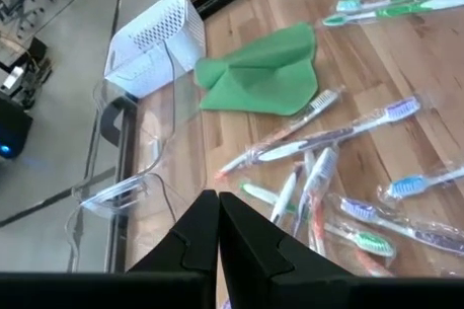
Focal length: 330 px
Could a parallel gripper set to 10 centimetres close around the white perforated basket? no
closer to camera: the green cloth or the toothbrush at (404, 107)? the toothbrush
